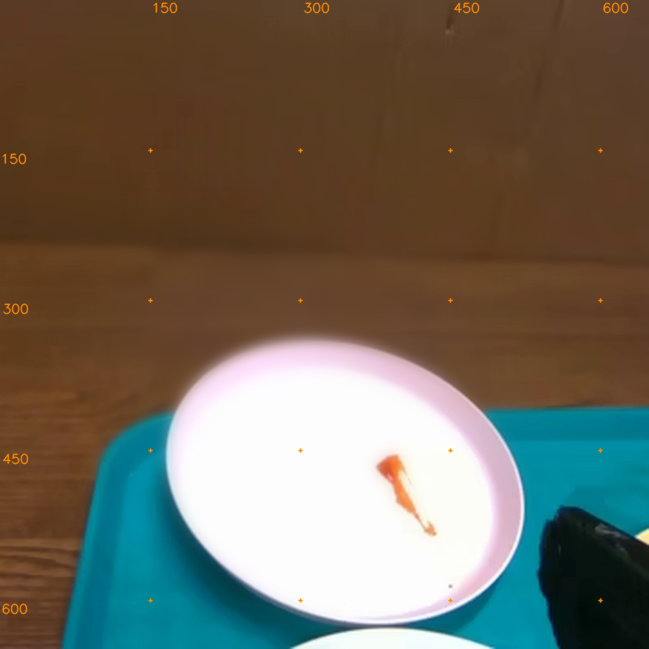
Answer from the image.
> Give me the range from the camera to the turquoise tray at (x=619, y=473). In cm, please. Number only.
35.2
